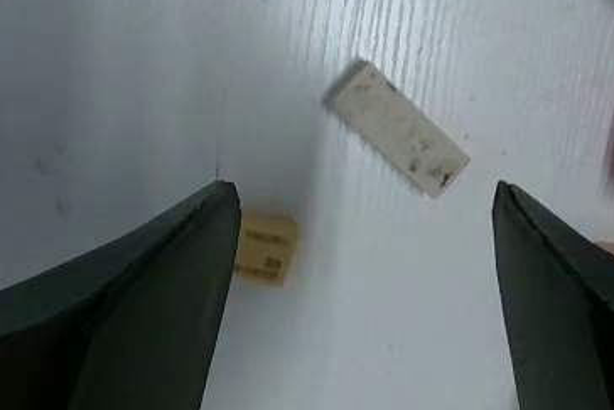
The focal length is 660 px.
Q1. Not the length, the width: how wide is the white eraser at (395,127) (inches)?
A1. Approximately 0.9 inches.

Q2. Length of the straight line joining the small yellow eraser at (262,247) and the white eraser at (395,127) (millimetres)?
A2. Roughly 62 millimetres in a straight line.

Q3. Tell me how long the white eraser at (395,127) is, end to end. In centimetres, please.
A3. close to 5.6 centimetres

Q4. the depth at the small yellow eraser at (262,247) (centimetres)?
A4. 23.0 centimetres.

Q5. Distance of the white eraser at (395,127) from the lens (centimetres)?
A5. The camera is 23.5 centimetres from the white eraser at (395,127).

